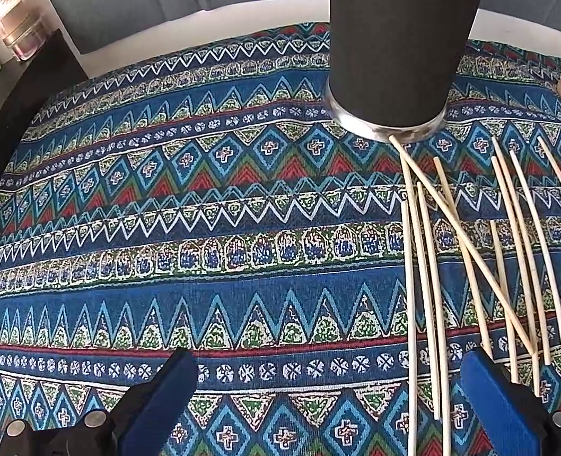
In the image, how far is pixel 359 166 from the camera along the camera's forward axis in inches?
9.68

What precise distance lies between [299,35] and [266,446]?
399 mm

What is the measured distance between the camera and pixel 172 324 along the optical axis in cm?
21.3

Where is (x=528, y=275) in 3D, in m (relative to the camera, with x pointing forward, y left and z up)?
(0.189, -0.183, -0.031)

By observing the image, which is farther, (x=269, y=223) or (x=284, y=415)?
(x=269, y=223)

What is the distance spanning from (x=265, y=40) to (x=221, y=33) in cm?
15.7

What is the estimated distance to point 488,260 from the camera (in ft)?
0.653

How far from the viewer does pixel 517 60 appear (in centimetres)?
30.4

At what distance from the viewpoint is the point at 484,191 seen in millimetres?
222

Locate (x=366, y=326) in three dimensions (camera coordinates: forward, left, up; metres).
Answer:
(0.194, -0.054, -0.062)

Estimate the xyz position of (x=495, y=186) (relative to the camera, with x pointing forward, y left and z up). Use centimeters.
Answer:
(22.7, -17.6, 3.9)

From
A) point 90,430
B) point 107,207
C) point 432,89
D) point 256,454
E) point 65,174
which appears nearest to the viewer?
point 90,430

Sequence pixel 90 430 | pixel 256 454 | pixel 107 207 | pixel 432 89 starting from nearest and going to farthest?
1. pixel 90 430
2. pixel 256 454
3. pixel 432 89
4. pixel 107 207

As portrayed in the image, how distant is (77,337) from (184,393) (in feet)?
0.604

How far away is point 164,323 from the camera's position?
214 mm

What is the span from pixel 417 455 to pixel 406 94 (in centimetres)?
25.1

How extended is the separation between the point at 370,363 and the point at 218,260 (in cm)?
12.4

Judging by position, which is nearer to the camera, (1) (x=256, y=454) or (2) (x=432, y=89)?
(1) (x=256, y=454)

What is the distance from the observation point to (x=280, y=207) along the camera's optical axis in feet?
0.789

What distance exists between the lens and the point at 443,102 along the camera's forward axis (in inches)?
9.46

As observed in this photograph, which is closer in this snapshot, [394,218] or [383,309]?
[383,309]

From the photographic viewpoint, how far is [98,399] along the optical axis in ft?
0.633

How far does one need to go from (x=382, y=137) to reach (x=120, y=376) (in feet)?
0.908
